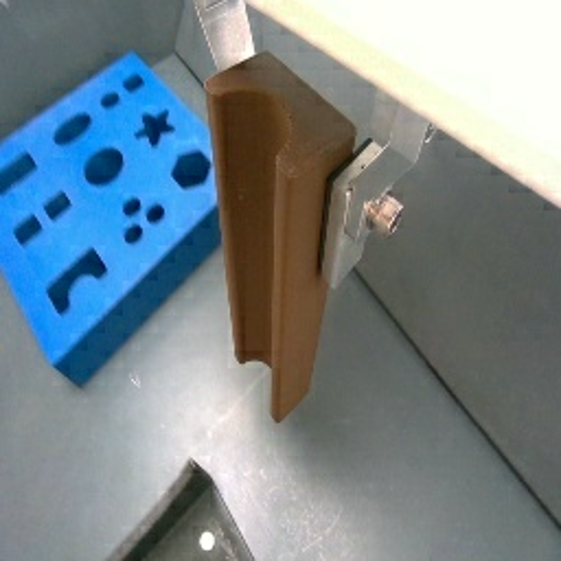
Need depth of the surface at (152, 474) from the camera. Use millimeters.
Roughly 300 millimeters.
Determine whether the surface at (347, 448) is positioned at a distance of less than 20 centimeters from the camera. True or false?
False
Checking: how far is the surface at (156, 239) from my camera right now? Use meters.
About 0.332 meters.
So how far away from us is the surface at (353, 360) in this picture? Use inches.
It's 13.2 inches away.
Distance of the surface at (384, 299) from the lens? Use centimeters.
Depth: 34.7 centimeters.
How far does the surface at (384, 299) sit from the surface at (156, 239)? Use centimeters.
About 23.1 centimeters apart.
